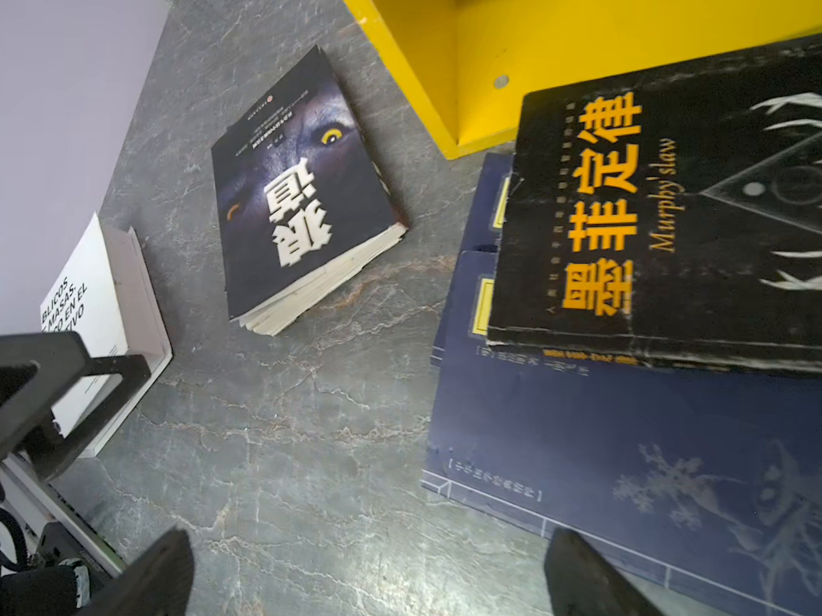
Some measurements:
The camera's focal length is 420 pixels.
> What vertical jog, in the tool frame, puts the fingertips in line with the black orange-lettered paperback at pixel 733,228 in cm?
4.0 cm up
